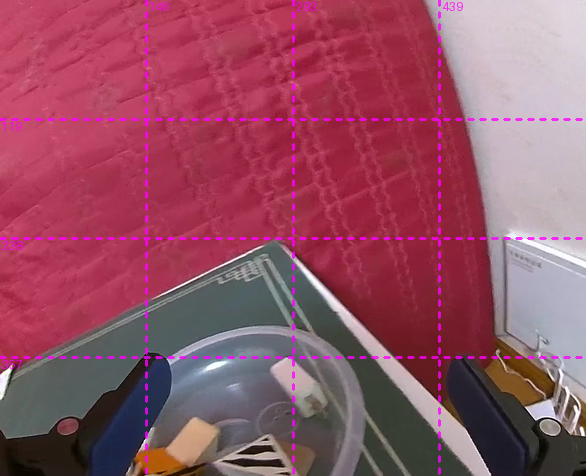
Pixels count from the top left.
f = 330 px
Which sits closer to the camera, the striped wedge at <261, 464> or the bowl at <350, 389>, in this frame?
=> The striped wedge
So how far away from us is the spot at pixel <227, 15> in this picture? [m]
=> 0.471 m
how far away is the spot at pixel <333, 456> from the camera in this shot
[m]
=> 0.184 m
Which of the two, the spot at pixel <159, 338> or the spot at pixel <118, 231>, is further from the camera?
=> The spot at pixel <118, 231>
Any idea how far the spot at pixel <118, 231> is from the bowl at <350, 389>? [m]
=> 0.477 m
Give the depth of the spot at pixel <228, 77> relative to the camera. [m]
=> 0.502 m
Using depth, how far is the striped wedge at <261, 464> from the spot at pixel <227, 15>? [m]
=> 0.616 m
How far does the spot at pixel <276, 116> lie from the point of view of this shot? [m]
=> 0.540 m
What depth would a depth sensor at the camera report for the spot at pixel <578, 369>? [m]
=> 0.524 m
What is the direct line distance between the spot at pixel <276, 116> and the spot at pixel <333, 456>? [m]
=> 0.507 m
